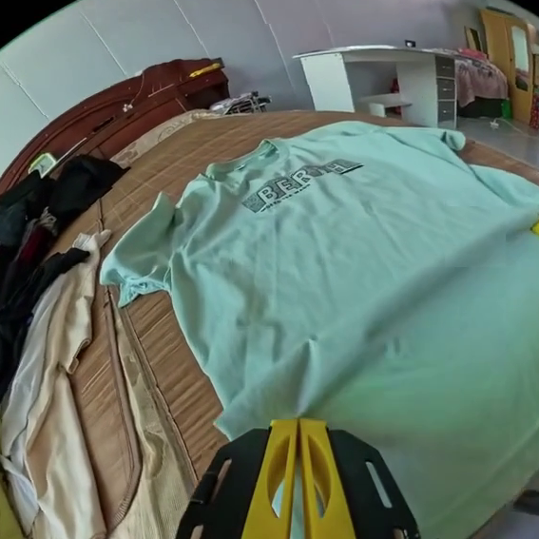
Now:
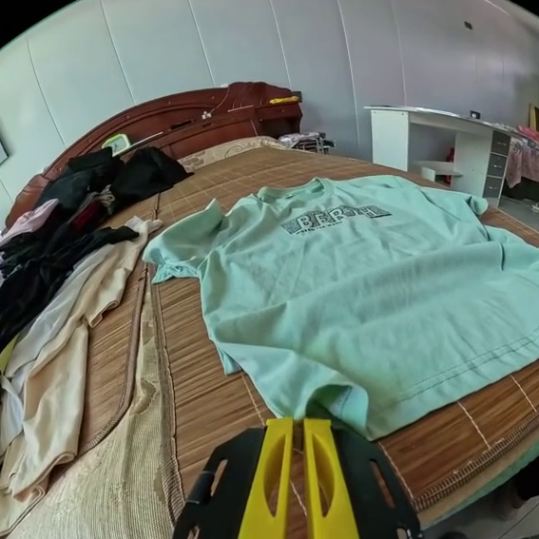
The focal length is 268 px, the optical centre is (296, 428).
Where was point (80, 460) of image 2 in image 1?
[113, 538]
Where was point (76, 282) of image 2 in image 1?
[40, 328]
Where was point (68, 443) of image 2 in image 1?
[94, 521]
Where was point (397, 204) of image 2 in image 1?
[366, 153]
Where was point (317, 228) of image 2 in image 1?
[283, 199]
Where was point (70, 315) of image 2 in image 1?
[45, 367]
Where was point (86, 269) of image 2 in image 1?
[46, 310]
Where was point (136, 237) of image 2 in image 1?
[87, 256]
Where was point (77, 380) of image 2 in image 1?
[76, 442]
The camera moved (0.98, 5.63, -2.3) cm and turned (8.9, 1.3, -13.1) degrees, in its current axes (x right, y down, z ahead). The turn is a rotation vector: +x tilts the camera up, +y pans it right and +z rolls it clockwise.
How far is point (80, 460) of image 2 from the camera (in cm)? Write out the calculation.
In image 1: (113, 538)
Lens distortion: too large to triangulate
Depth by eye ≈ 20.7 cm
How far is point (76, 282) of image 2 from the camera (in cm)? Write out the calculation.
In image 1: (40, 328)
Lens distortion: too large to triangulate
Depth by eye ≈ 35.3 cm
